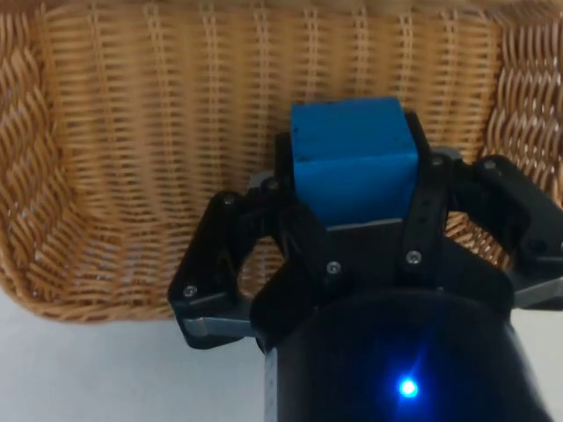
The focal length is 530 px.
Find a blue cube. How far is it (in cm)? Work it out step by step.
Pixel: (352, 158)
Edges: (293, 169), (417, 156)
Size in the image = √((417 - 293)² + (169 - 156)²) = 125 px
Physical size ≈ 4.2 cm
Distance = focal length × physical size / size in the image = 530 × 4.2 / 125 = 17.8 cm
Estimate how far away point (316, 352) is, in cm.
11.6
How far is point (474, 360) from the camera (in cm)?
10.7
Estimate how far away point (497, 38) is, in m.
0.28
